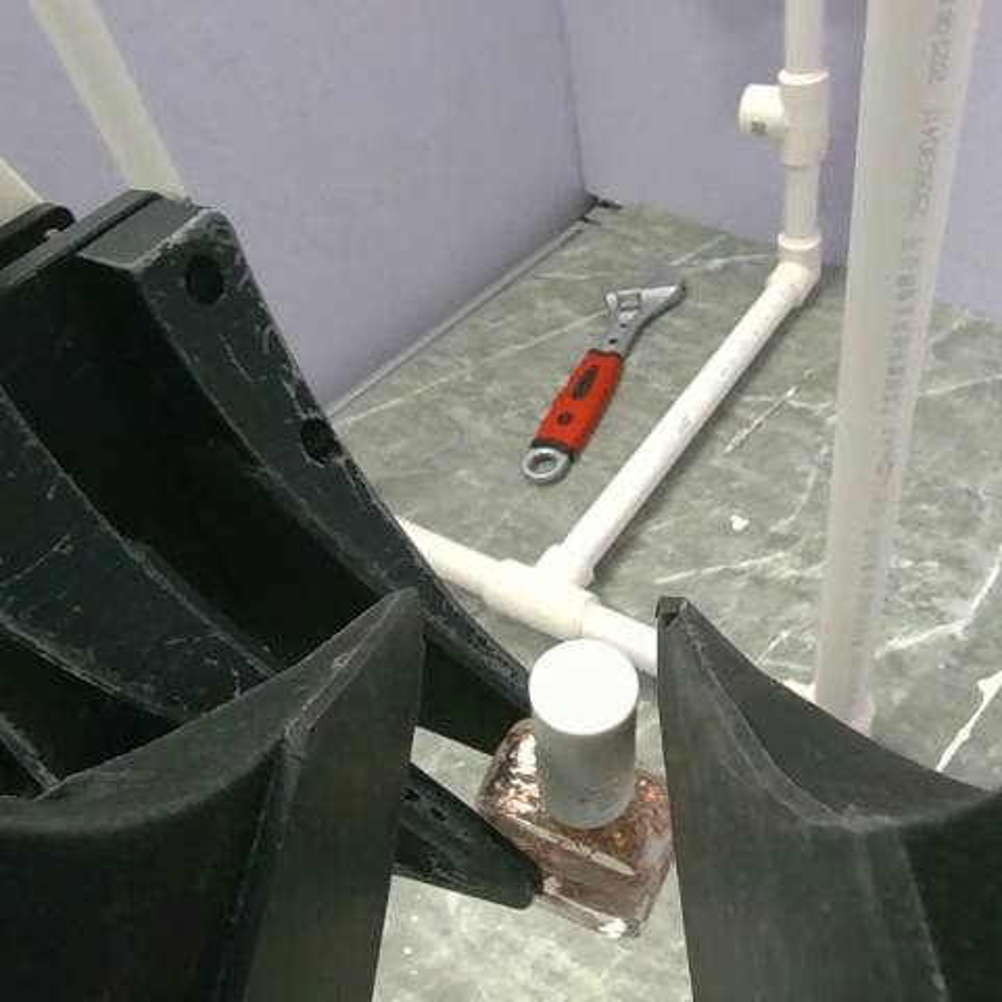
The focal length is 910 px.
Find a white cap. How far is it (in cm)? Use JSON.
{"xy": [585, 677], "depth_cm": 12.8}
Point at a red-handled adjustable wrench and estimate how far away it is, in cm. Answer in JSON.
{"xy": [639, 303], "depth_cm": 74.4}
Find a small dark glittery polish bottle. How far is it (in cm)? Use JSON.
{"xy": [573, 802], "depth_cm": 14.0}
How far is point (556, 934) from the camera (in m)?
0.438
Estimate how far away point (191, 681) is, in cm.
13.3
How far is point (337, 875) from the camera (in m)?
0.098
